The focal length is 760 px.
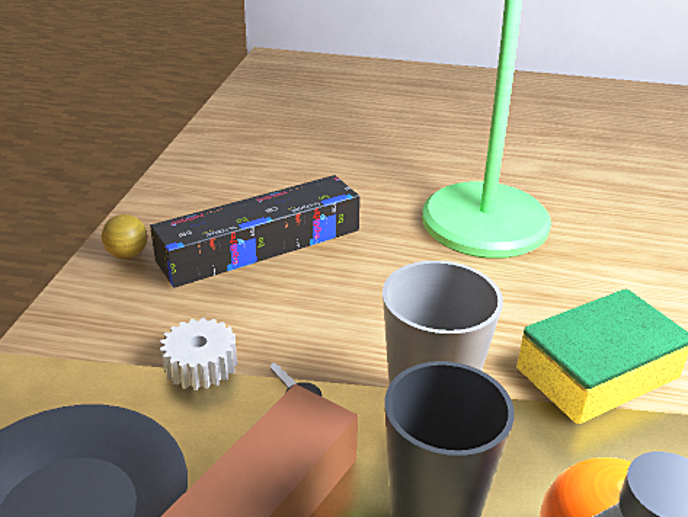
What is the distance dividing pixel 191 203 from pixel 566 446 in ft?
1.437

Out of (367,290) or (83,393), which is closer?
(83,393)

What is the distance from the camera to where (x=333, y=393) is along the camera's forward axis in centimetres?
55.4

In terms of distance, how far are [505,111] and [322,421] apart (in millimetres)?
340

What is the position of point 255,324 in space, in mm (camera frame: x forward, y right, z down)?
(618, -72, 53)

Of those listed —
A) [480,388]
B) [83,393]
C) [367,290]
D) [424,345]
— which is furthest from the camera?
[367,290]

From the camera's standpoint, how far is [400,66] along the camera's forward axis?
3.588 feet

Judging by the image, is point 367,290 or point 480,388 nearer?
point 480,388

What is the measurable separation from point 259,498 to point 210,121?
1.966 feet

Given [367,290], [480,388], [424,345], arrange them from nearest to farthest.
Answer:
1. [480,388]
2. [424,345]
3. [367,290]

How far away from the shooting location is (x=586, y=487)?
15.91 inches

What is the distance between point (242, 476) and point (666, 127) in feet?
2.417

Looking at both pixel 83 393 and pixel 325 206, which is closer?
pixel 83 393

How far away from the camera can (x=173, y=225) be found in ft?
2.178

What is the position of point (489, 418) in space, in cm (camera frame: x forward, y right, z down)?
(41.1, 7.8, 8.6)

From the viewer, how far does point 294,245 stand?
701 millimetres

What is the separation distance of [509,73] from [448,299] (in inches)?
9.37

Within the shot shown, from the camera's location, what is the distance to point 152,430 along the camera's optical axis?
49.7 centimetres

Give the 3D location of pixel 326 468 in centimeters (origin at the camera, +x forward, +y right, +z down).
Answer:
(46.4, -1.1, 12.8)

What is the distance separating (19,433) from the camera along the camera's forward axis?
49.5cm

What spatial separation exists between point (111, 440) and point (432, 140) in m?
0.541

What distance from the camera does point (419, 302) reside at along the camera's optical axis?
0.518 meters

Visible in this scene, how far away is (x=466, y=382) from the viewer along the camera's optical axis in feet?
1.362
